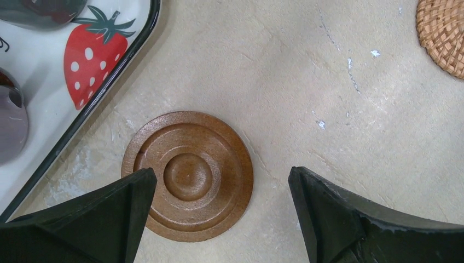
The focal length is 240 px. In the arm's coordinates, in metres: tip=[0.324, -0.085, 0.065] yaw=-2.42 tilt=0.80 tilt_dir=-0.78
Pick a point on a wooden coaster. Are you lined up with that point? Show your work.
Wooden coaster: at (186, 144)
Going straight down, the gripper lands at: (229, 162)
Offset right in the picture ≈ -0.036 m
Offset up in the picture ≈ 0.014 m
Picture right, in the arm's axes = (cos(yaw), sin(yaw)) = (cos(-2.42), sin(-2.42)) = (-0.751, -0.661)
Picture up, in the arm's axes = (-sin(yaw), cos(yaw)) = (0.661, -0.751)
Move = offset right × picture right + offset up × picture up = -0.036 × (-0.751, -0.661) + 0.014 × (0.661, -0.751) = (0.036, 0.013) m
New position = tip + move = (0.324, -0.085) + (0.036, 0.013) = (0.360, -0.072) m
Distance to move = √(0.036² + 0.013²) = 0.038 m
Lined up (within 0.02 m)? 0.038 ≥ 0.02, so no
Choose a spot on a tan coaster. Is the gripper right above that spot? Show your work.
Tan coaster: at (440, 13)
Going straight down, the gripper lands at: (229, 162)
Offset right in the picture ≈ 0.163 m
Offset up in the picture ≈ 0.117 m
Picture right, in the arm's axes = (cos(yaw), sin(yaw)) = (cos(-2.42), sin(-2.42)) = (-0.751, -0.661)
Picture up, in the arm's axes = (-sin(yaw), cos(yaw)) = (0.661, -0.751)
Move = offset right × picture right + offset up × picture up = 0.163 × (-0.751, -0.661) + 0.117 × (0.661, -0.751) = (-0.045, -0.196) m
New position = tip + move = (0.324, -0.085) + (-0.045, -0.196) = (0.279, -0.281) m
Distance to move = √((-0.045)² + (-0.196)²) = 0.201 m
Lined up (within 0.02 m)? 0.201 ≥ 0.02, so no
